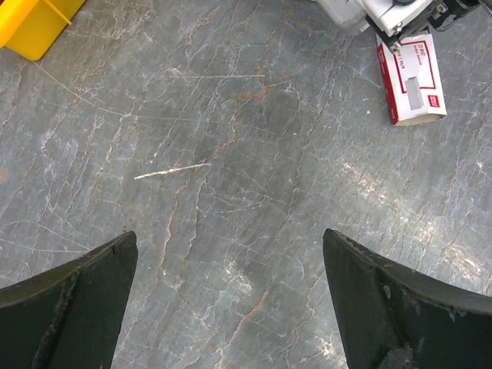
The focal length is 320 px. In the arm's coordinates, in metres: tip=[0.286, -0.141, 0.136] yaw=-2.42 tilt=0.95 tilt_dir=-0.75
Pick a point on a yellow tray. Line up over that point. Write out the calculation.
Yellow tray: pixel (26, 26)
Where the gripper would land: (251, 232)
Error right in the picture ~ -0.179 m
Error up in the picture ~ 0.169 m
Picture right, in the arm's axes = (cos(yaw), sin(yaw)) = (cos(-2.42), sin(-2.42)) = (-0.751, -0.661)
Picture up, in the arm's axes = (-sin(yaw), cos(yaw)) = (0.661, -0.751)
Move = error right * picture right + error up * picture up = -0.179 * (-0.751, -0.661) + 0.169 * (0.661, -0.751) = (0.246, -0.009) m
Goal = tip + move = (0.286, -0.141) + (0.246, -0.009) = (0.532, -0.150) m
Distance to move = sqrt(0.246**2 + (-0.009)**2) = 0.246 m
Lined up before moving (within 0.02 m)? 0.246 >= 0.02, so no
